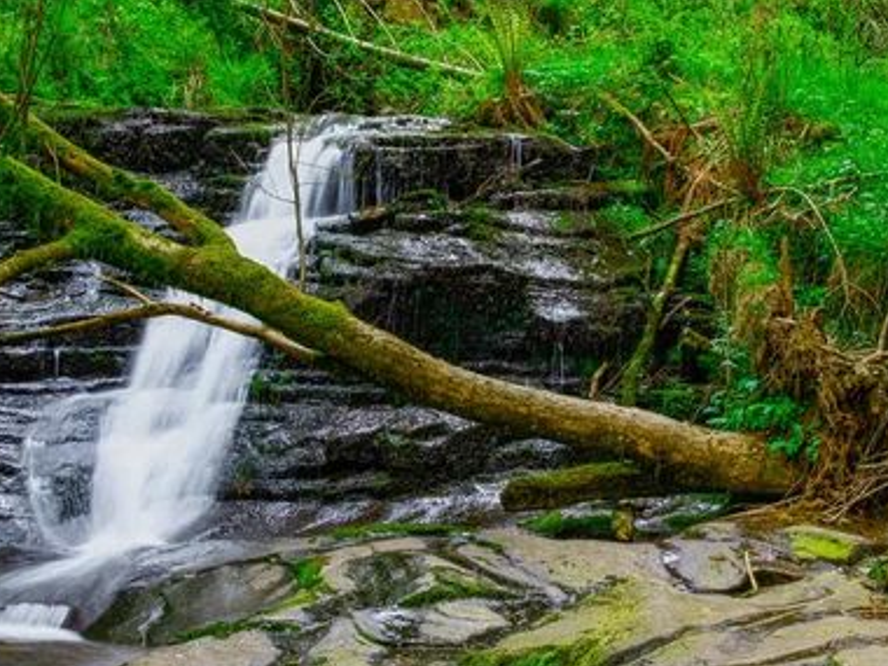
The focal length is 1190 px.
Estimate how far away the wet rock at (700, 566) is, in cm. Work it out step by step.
Endpoints: (664, 561), (747, 569)
Actual span ≈ 36.1 cm
Apparent span = √((747 − 664)² + (569 − 561)²) = 83 px
Depth = focal length × actual span / apparent span = 1190 × 36.1 / 83 = 517.6 cm
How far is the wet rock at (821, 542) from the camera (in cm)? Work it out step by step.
Endpoints: (785, 541), (869, 547)
Actual span ≈ 37.1 cm
Apparent span = √((869 − 785)² + (547 − 541)²) = 84 px
Depth = focal length × actual span / apparent span = 1190 × 37.1 / 84 = 525.6 cm
